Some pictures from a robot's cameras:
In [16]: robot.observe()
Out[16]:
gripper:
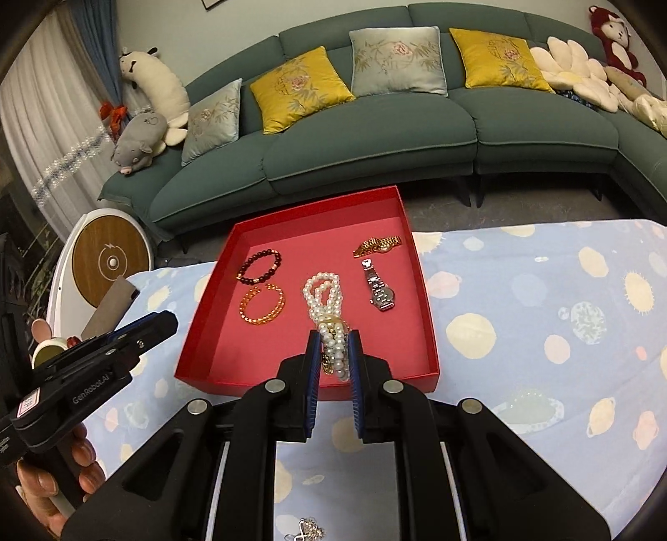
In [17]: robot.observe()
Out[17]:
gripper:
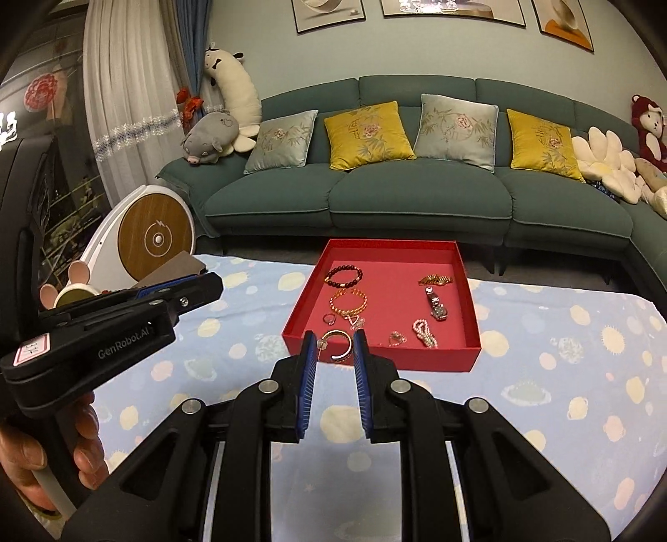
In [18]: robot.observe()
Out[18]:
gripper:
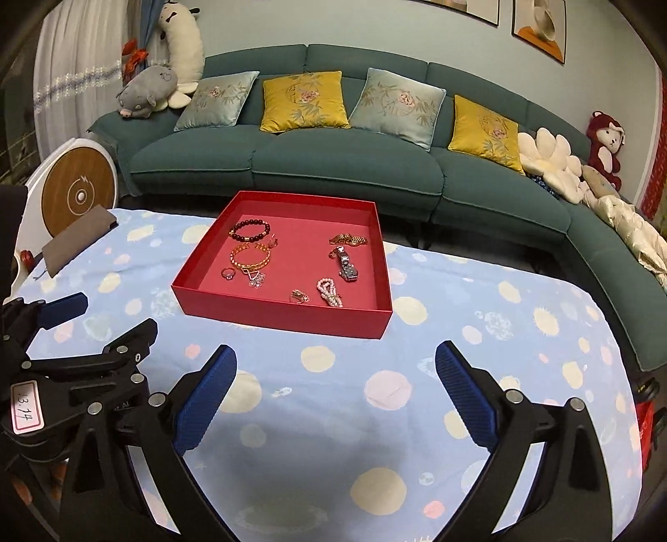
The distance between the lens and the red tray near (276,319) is 26 cm.
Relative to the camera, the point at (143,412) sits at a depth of 5 cm.
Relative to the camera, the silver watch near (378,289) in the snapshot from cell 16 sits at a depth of 26 cm.
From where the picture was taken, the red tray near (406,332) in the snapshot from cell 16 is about 22 cm away.
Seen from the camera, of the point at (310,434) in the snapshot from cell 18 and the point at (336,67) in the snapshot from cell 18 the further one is the point at (336,67) in the snapshot from cell 18.
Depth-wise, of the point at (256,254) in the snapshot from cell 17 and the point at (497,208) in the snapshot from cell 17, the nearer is the point at (497,208) in the snapshot from cell 17.
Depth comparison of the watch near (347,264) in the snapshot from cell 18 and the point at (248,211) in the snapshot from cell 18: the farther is the point at (248,211) in the snapshot from cell 18.
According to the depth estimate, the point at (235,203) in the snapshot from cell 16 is 90 cm from the camera.
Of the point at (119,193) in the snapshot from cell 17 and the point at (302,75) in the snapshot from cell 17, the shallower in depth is the point at (119,193) in the snapshot from cell 17.
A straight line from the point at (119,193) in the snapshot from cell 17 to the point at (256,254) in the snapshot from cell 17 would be 96 cm long.
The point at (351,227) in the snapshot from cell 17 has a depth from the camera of 100 cm.
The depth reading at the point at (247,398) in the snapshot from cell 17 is 7 cm.
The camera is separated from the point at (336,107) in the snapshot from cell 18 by 105 cm.
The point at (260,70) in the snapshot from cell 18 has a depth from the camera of 113 cm.
